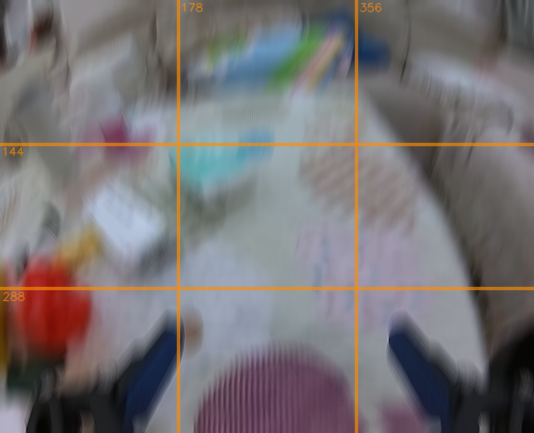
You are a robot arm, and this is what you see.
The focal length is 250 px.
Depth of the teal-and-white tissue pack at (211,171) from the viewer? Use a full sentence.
Looking through the camera, the teal-and-white tissue pack at (211,171) is about 19.4 centimeters away.

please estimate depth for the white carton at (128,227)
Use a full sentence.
The white carton at (128,227) appears at a camera distance of 17.1 centimeters.

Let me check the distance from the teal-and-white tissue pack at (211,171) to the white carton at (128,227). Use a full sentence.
The white carton at (128,227) lies at a distance from the teal-and-white tissue pack at (211,171) of about 7.9 centimeters.

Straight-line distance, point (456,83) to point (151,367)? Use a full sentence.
Measured point to point, point (456,83) and point (151,367) are 137.0 centimeters apart.

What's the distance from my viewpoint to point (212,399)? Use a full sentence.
The range from the camera to point (212,399) is 10.6 centimeters.

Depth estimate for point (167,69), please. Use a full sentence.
The camera sees point (167,69) at a depth of 75.0 centimeters.

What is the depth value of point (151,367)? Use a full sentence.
Relative to the camera, point (151,367) sits at a depth of 7.2 centimeters.

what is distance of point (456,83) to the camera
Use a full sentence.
From the viewpoint of this photo, point (456,83) is 78.6 centimeters away.

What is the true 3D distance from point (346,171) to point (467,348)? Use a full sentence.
Measured point to point, point (346,171) and point (467,348) are 18.6 centimeters apart.

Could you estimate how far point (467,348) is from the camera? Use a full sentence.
As far as I can tell, point (467,348) is 10.9 centimeters from the camera.

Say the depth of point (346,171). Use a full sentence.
The distance from the camera to point (346,171) is 22.7 centimeters.

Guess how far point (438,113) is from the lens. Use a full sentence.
The camera sees point (438,113) at a depth of 77.5 centimeters.

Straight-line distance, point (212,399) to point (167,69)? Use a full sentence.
A string stretched from point (212,399) to point (167,69) would measure 97.8 centimeters.

